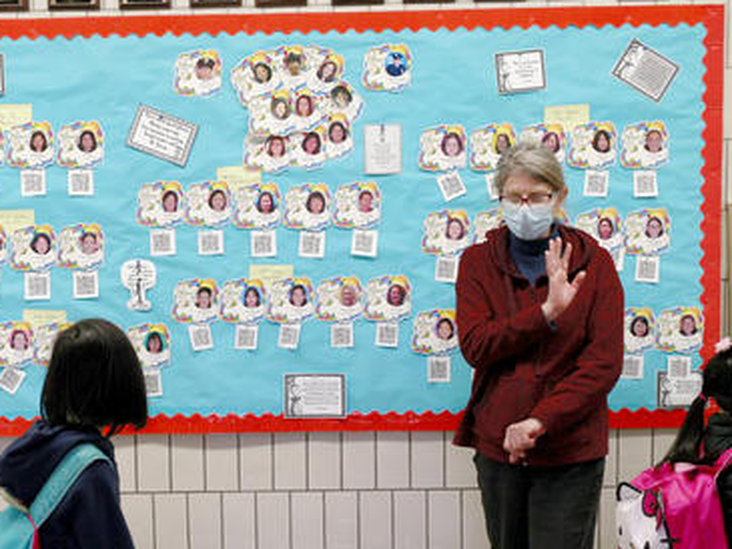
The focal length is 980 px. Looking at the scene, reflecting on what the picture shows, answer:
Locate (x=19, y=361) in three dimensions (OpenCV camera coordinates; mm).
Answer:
(-1026, 259, 2894)

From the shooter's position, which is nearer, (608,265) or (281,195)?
(608,265)

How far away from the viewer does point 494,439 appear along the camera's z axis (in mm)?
2432

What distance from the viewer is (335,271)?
2.89m

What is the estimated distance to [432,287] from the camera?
2870 mm

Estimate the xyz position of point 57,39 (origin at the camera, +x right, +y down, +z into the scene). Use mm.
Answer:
(-890, -676, 2891)

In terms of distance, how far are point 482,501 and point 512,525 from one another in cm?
26

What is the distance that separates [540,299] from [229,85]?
1.12 metres

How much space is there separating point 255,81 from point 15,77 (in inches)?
27.5

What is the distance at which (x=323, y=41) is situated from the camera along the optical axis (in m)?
2.87

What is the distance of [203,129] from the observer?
2.88 metres

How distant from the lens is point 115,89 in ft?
9.47

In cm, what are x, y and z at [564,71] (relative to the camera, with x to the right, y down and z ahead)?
(57, -58, 286)

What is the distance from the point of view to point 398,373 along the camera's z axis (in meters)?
2.88

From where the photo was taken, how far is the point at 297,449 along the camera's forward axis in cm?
291

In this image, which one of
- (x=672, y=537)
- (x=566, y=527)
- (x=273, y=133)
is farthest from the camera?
(x=273, y=133)

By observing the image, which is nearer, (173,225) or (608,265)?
(608,265)

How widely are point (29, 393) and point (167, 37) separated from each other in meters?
1.12

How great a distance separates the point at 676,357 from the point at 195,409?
1.43 m

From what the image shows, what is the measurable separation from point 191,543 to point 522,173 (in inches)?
58.2

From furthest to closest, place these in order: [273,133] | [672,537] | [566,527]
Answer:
[273,133]
[566,527]
[672,537]

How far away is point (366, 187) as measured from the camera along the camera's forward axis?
2878 millimetres

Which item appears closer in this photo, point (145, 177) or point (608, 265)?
point (608, 265)
